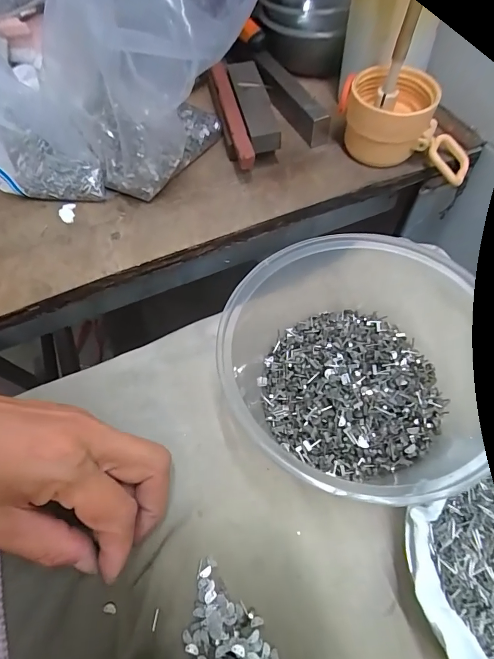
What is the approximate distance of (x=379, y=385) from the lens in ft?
0.74

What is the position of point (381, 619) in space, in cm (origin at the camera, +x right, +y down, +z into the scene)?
(6.6, 14.2, 19.1)

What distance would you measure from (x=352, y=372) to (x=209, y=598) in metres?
0.14

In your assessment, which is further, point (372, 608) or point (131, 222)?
point (131, 222)

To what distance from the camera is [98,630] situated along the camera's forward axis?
0.19m

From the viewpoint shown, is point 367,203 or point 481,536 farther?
point 367,203

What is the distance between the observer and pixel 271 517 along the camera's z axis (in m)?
0.21

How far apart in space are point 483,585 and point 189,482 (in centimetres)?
15.7

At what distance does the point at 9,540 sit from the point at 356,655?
167 mm

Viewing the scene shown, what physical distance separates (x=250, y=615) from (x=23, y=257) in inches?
10.63

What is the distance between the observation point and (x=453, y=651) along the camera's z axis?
157 mm

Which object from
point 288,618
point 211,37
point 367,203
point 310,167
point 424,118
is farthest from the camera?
point 367,203

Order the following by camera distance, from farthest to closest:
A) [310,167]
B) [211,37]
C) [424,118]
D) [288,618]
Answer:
1. [310,167]
2. [424,118]
3. [211,37]
4. [288,618]

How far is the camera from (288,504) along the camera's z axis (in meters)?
0.22

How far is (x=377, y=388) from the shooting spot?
224 millimetres

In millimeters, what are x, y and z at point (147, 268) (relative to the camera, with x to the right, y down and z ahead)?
(-73, -44, 284)

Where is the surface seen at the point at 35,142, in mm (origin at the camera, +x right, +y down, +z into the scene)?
(-173, -153, 319)

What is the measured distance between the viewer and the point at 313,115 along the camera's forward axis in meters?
0.31

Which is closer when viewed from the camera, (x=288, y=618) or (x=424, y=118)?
(x=288, y=618)

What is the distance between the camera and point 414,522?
188mm

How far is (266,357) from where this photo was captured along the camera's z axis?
25.0 centimetres

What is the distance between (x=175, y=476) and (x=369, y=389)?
123 mm

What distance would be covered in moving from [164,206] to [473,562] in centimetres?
30.1
